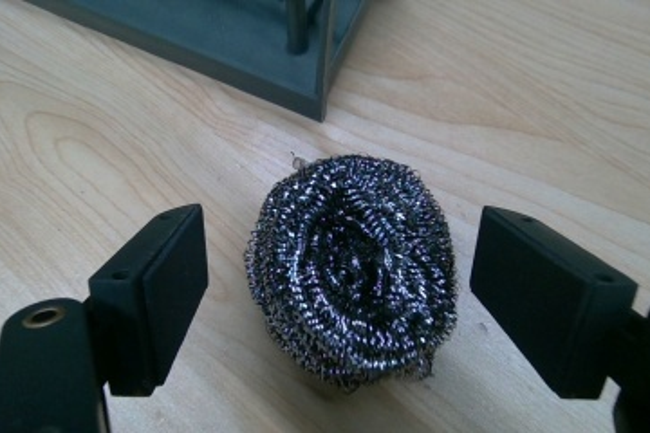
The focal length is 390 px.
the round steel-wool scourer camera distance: 9.8 centimeters
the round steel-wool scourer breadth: 5.3 centimeters
